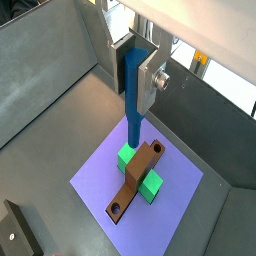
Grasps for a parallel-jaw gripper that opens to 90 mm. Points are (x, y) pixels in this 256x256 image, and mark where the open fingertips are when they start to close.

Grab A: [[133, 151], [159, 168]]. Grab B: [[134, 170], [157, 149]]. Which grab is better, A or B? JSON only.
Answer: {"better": "A", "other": "finger_hits_object"}

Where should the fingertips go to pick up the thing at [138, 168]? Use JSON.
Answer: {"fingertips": [[134, 151], [155, 200]]}

